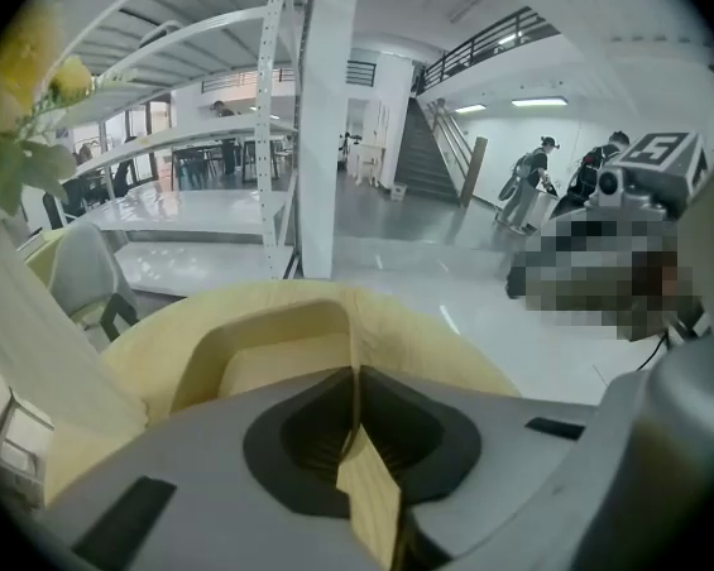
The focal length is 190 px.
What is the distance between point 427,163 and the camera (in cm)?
350.8

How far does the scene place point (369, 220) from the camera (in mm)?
1794

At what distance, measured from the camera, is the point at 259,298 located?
244 millimetres

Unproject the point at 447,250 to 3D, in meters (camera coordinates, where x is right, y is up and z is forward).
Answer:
(0.820, 0.305, 1.588)

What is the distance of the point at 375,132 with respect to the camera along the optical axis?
10.801 feet

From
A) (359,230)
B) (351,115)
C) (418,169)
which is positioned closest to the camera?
(359,230)

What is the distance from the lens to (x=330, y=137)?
2.881 feet

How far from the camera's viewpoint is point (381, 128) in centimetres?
300.7

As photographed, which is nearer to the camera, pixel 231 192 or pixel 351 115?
pixel 231 192

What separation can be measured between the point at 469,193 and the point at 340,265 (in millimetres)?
3018

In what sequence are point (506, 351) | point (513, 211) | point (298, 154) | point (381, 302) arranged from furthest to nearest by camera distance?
1. point (513, 211)
2. point (506, 351)
3. point (298, 154)
4. point (381, 302)

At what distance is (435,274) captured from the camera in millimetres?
1723

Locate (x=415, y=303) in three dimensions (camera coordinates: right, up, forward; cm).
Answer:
(43.0, -13.9, 137.3)

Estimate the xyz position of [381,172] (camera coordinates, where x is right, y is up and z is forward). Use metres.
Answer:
(0.453, 2.126, 3.189)

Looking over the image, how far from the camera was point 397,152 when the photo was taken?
8.562 ft

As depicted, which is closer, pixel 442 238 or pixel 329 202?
pixel 329 202

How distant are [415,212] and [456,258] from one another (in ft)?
2.996

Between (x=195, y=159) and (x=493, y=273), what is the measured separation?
18.791 feet

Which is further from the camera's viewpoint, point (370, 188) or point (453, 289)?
point (370, 188)

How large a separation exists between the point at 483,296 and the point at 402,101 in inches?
115.71

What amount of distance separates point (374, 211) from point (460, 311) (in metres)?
1.379

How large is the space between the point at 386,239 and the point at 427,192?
91.41 inches

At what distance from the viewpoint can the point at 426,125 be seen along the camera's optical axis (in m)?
3.788
